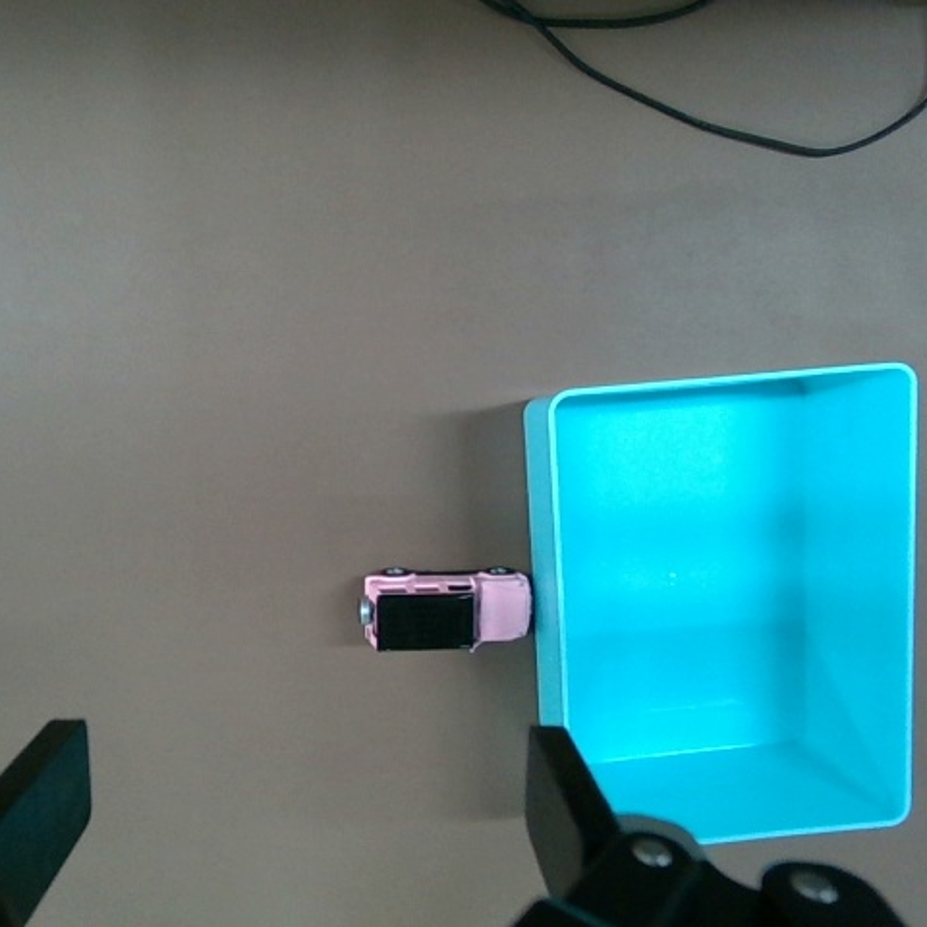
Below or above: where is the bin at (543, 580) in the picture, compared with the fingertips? Above
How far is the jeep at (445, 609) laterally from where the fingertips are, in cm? Right by 7.3 centimeters
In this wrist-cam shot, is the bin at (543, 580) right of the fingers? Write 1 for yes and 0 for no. 1
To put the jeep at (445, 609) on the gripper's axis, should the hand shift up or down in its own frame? Down
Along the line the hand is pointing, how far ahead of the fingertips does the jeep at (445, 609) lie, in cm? Roughly 36.6 centimeters
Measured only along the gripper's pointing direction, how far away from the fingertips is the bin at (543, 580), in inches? Roughly 14.3 inches
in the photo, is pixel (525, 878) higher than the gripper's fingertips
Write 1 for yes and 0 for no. 0
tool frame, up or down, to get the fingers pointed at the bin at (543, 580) Down
